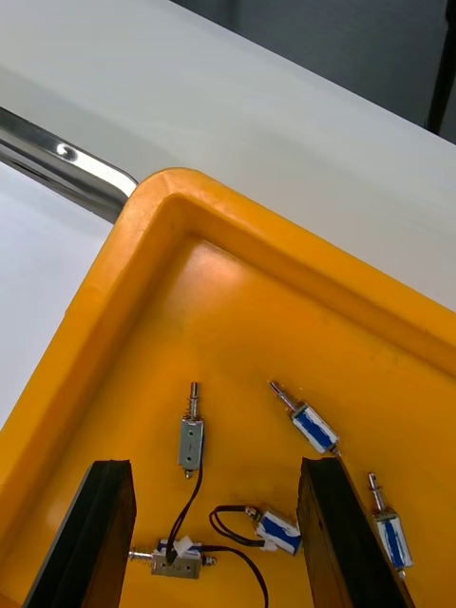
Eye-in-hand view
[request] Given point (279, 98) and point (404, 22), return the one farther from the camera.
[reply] Point (404, 22).
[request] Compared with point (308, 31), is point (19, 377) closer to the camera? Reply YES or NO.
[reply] YES.
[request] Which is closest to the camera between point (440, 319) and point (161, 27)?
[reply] Point (440, 319).
